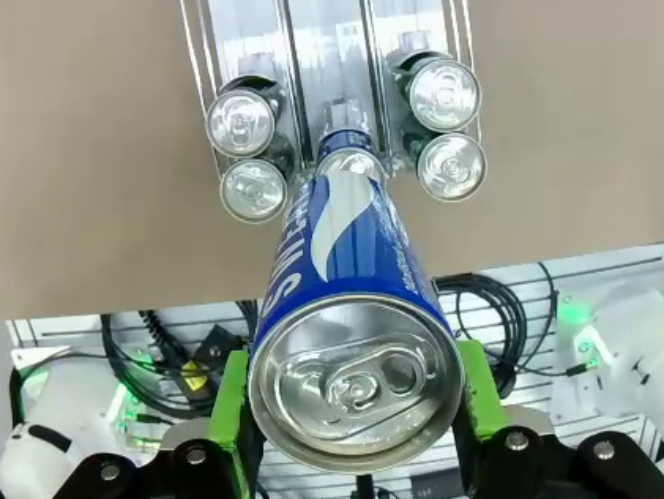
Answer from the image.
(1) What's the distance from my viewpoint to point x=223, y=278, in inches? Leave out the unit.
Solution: 23.5
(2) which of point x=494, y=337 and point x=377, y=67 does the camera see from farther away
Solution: point x=494, y=337
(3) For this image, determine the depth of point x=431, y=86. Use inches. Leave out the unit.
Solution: 15.1
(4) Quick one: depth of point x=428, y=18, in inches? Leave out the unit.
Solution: 19.3
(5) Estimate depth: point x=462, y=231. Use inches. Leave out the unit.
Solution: 22.7
